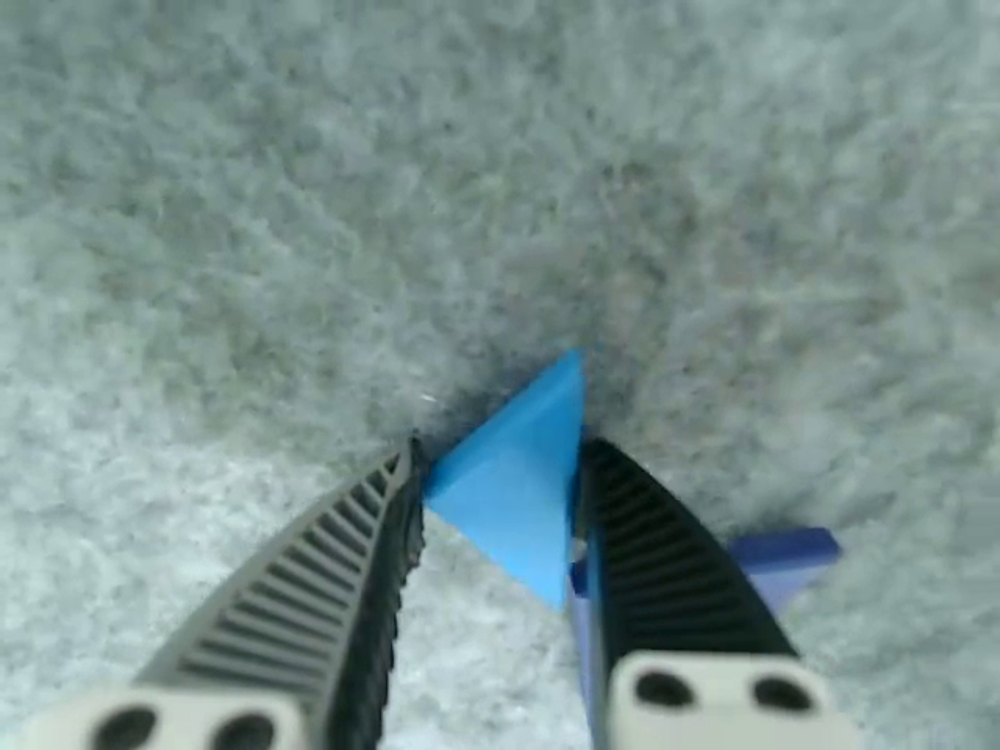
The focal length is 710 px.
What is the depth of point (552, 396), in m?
0.102
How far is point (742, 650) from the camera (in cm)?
7.9
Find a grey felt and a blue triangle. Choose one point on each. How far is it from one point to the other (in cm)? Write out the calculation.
Grey felt: at (303, 227), depth ~ 9.4 cm
Blue triangle: at (502, 488), depth ~ 10.9 cm
Gap in the image plane ~ 4.6 cm
Depth gap = 10.9 - 9.4 = 1.5 cm
Distance = sqrt(gap in the image plane**2 + depth gap**2) = sqrt(4.6**2 + 1.5**2) = 4.8 cm
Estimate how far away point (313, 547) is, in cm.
9.4
